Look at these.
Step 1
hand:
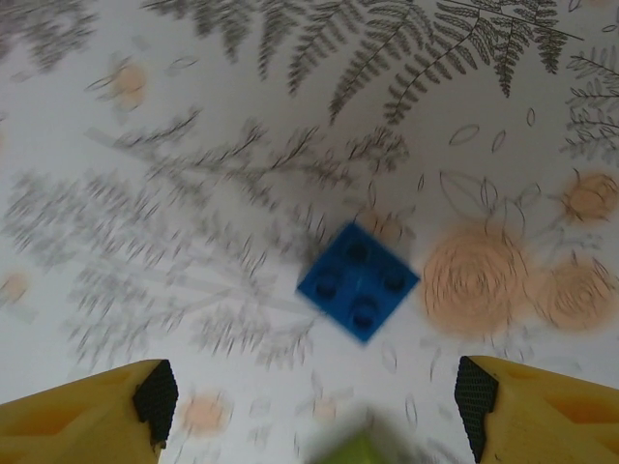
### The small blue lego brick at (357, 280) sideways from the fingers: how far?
Right: 0.014 m

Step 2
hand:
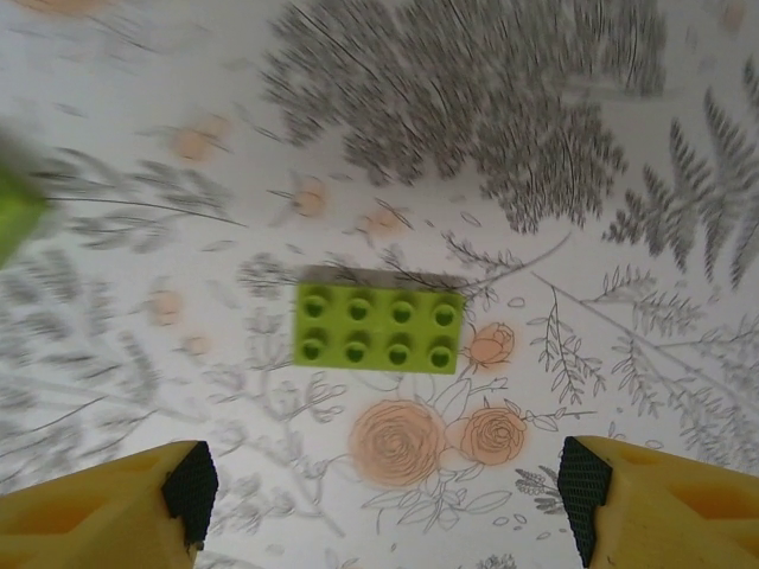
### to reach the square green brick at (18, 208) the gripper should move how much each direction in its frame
Left: 0.123 m, up: 0.030 m and forward: 0.082 m

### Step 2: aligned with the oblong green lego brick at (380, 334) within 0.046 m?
Yes

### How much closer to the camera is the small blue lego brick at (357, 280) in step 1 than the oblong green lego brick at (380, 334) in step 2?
0.046 m

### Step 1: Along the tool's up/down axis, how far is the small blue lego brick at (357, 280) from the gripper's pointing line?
Up: 0.002 m

